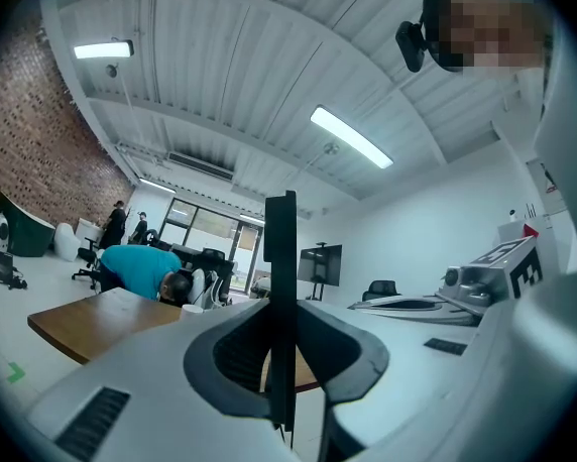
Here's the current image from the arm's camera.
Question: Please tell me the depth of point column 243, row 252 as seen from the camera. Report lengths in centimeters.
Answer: 469.6 centimeters.

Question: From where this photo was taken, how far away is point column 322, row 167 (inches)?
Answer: 97.5 inches.

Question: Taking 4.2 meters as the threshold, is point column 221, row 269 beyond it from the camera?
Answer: Nope.

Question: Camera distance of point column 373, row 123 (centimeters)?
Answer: 146.1 centimeters.

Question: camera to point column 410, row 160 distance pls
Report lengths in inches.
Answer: 70.7 inches.

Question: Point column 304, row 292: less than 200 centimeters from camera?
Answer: Nope.

